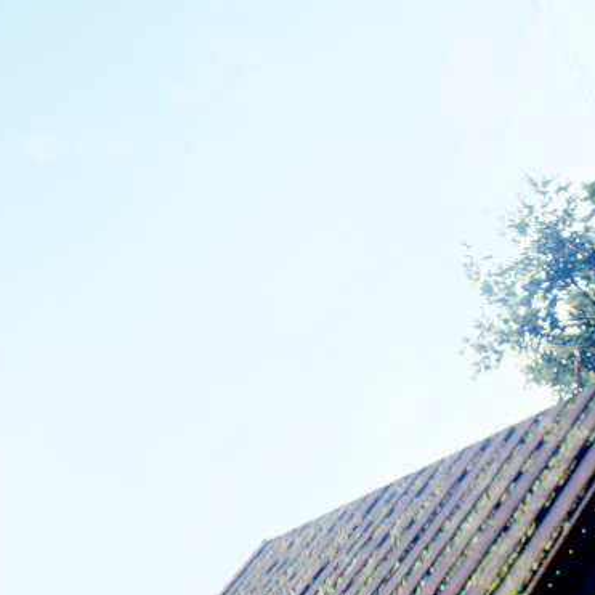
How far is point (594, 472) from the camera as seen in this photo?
5.52m

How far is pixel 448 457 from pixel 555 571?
2.90 metres

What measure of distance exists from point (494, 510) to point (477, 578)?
848 millimetres

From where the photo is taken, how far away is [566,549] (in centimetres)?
524

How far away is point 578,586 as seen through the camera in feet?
17.1

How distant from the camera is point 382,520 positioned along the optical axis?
8214mm

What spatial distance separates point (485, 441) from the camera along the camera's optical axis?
24.9ft

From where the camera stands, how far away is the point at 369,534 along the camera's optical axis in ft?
26.9

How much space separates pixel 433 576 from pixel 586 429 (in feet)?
8.13

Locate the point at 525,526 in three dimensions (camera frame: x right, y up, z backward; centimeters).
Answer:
(247, -241, -574)

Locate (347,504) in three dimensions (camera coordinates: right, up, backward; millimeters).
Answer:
(931, -3606, -9609)

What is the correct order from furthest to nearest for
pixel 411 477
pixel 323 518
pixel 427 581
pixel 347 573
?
pixel 323 518 → pixel 411 477 → pixel 347 573 → pixel 427 581

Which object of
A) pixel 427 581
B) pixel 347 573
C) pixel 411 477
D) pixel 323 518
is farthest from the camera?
pixel 323 518

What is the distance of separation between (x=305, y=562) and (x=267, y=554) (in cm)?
182

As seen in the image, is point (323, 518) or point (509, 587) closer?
point (509, 587)

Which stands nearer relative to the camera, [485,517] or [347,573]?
[485,517]

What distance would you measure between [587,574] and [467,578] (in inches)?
47.8

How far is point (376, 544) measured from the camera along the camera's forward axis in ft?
25.7

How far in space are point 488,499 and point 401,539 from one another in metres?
1.49

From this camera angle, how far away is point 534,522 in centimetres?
568

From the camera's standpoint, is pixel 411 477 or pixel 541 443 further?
pixel 411 477

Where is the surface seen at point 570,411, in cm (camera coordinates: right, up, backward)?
(348, -139, -658)

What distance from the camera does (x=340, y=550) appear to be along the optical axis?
27.9ft
